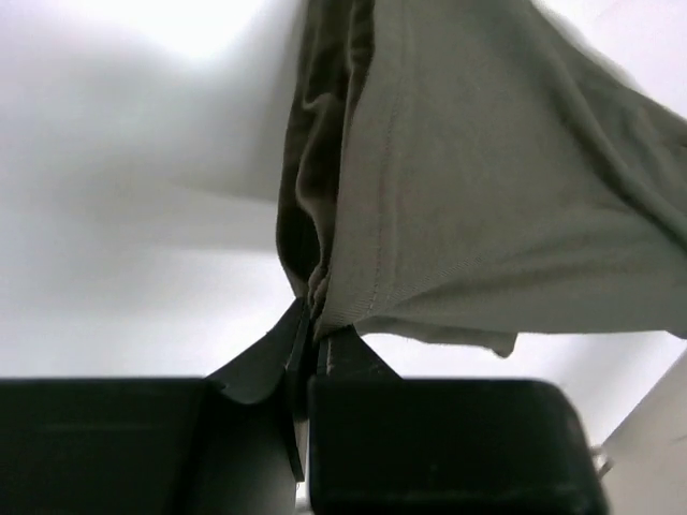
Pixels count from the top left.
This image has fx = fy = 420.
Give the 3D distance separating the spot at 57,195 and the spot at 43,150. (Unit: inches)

0.9 inches

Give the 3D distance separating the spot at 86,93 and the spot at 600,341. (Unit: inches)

23.7 inches

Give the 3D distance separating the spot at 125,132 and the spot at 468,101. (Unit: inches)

7.3 inches

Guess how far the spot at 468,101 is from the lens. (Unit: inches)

9.4 inches

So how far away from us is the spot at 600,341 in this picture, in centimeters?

54.0 centimeters

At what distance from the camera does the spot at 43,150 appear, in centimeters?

19.7 centimeters

